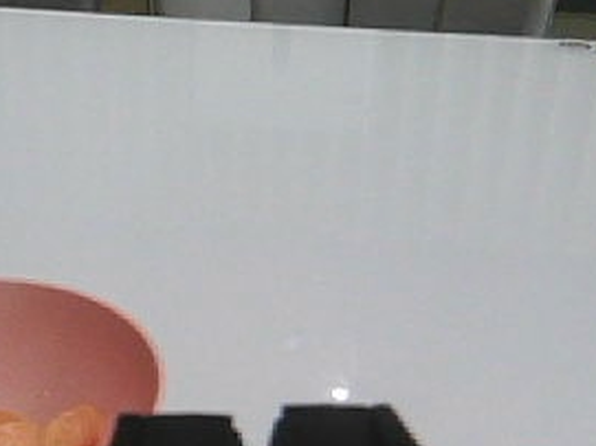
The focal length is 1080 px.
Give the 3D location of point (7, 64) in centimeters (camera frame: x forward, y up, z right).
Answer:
(80.8, 12.0, -22.0)

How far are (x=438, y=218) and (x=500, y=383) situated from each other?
0.161m

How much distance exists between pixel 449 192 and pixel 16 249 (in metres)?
0.259

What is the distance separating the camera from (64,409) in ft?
1.253

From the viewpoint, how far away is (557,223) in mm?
625

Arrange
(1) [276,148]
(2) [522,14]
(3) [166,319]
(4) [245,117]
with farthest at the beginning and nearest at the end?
(2) [522,14], (4) [245,117], (1) [276,148], (3) [166,319]

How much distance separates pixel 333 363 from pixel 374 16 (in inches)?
36.04

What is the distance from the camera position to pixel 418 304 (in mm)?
526

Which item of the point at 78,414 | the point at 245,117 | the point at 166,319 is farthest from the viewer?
the point at 245,117

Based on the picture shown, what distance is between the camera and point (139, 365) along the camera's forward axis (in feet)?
1.167

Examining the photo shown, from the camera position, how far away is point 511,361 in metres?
0.488

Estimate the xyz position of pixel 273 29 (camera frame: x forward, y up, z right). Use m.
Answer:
(0.943, 0.169, -0.021)

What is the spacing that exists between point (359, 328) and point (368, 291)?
37 mm

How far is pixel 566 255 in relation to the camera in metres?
0.588

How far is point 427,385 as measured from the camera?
0.464 m

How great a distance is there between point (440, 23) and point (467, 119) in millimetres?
547

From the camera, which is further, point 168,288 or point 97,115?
point 97,115

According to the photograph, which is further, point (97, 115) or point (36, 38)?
point (36, 38)

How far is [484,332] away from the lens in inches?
19.99

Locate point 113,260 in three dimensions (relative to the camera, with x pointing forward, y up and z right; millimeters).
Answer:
(542, -19, -93)

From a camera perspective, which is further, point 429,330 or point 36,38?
point 36,38

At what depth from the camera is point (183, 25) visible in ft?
3.081

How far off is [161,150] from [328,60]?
24.2 cm
